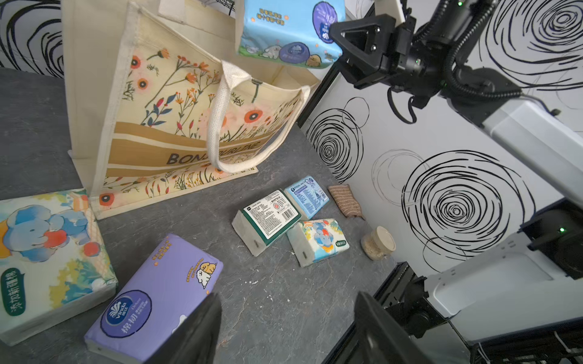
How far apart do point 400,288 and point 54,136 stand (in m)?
0.893

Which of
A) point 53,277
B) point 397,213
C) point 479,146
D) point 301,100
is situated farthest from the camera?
point 397,213

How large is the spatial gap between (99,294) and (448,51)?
0.558 metres

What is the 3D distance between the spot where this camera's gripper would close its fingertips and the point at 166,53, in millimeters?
234

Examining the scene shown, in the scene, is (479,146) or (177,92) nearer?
(177,92)

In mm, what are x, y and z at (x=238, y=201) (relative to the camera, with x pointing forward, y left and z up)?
(496, 124, -40)

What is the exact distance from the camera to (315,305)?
0.439 metres

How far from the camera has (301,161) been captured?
77.7cm

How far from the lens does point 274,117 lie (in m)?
0.377

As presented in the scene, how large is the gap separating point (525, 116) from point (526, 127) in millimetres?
16

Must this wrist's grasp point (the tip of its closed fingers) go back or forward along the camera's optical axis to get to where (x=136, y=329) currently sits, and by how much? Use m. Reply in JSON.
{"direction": "forward", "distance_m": 0.132}

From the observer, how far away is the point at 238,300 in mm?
362

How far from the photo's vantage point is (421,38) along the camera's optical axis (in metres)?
0.301

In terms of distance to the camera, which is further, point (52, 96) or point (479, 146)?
point (479, 146)

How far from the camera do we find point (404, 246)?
74.6cm

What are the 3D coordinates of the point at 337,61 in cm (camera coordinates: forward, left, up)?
(31.0, -7.4, 17.6)

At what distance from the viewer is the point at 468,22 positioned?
0.277 meters

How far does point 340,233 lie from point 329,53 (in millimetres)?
404

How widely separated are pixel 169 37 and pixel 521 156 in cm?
47.3

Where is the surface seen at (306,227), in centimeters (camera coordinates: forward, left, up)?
(48.4, -4.0, -9.6)

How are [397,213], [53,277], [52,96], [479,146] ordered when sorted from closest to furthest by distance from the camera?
[53,277], [52,96], [479,146], [397,213]

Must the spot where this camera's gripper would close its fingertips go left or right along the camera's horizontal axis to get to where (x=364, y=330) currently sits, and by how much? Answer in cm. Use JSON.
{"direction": "right", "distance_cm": 3.1}

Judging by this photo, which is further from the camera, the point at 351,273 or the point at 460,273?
the point at 351,273

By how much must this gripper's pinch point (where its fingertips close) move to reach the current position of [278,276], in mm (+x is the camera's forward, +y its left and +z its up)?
(339, 23, -133)

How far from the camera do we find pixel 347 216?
28.03 inches

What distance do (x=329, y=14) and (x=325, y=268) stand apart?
1.587 ft

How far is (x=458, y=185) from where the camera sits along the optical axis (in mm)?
625
